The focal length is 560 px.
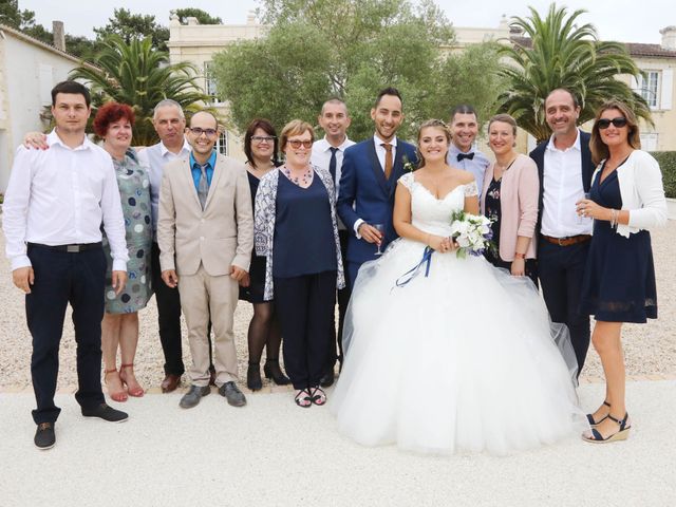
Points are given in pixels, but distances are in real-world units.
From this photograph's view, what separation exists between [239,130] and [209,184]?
56.1 ft

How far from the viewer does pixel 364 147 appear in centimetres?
466

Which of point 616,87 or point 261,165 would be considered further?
point 616,87

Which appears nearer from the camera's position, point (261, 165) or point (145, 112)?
point (261, 165)

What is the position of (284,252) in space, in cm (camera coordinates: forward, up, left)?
(439, 0, 42)

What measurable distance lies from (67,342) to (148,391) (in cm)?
230

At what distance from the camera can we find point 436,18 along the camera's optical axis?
19.9 metres

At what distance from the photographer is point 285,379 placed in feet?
16.4

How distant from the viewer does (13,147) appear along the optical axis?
1025 inches

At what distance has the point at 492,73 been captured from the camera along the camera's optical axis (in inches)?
797

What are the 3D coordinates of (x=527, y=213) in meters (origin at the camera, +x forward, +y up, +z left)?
(4.32, 0.30, -1.46)

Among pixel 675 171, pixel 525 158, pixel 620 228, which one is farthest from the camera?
pixel 675 171

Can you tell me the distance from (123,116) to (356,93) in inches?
543

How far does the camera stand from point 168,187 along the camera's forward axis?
14.4 ft

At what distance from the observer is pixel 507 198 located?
14.4ft

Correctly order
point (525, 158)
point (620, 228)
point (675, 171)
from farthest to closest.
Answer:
point (675, 171), point (525, 158), point (620, 228)

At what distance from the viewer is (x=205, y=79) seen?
30.0 metres

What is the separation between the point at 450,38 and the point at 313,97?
5.43m

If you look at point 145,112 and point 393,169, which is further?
point 145,112

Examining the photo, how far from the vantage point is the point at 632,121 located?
3742 millimetres

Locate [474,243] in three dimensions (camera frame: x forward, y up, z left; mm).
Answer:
(3906, 70, -949)

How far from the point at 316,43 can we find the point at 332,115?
572 inches

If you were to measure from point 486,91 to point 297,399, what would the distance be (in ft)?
59.7
